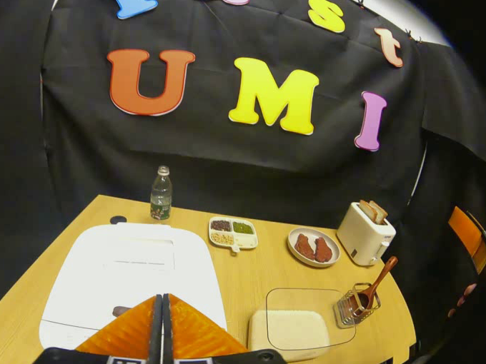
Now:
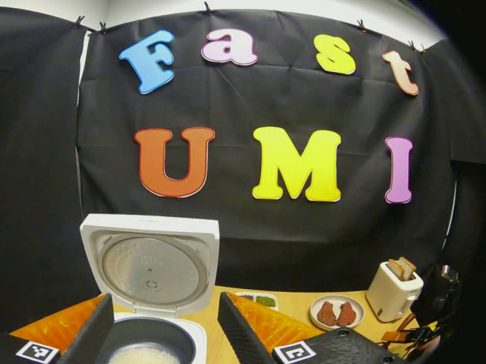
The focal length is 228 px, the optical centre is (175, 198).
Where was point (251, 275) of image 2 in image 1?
[224, 199]
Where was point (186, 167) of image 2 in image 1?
[161, 86]
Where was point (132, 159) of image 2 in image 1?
[103, 78]
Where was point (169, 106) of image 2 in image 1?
[149, 30]
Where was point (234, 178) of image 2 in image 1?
[211, 100]
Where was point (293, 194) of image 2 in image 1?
[268, 121]
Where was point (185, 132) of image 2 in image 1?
[164, 53]
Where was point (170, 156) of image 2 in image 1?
[145, 75]
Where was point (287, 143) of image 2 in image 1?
[267, 75]
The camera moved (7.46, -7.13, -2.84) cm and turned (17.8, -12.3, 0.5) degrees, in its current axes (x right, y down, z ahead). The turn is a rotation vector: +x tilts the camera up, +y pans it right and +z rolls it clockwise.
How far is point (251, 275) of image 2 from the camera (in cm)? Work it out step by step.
In image 1: (224, 199)
Lens distortion: too large to triangulate
Estimated depth ≈ 83.8 cm
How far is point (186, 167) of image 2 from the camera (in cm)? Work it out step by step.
In image 1: (161, 86)
Lens distortion: too large to triangulate
Estimated depth ≈ 88.3 cm
